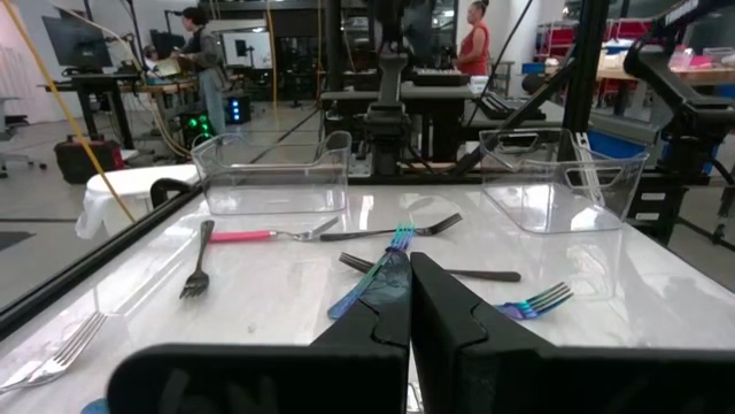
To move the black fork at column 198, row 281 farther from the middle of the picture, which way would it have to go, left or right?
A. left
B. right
A
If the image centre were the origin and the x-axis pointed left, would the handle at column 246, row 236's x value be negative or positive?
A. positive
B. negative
A
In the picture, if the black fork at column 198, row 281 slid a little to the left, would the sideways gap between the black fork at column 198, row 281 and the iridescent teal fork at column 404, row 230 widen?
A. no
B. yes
B
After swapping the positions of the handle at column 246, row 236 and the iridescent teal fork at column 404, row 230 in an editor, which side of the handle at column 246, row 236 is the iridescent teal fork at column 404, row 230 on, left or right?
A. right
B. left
B
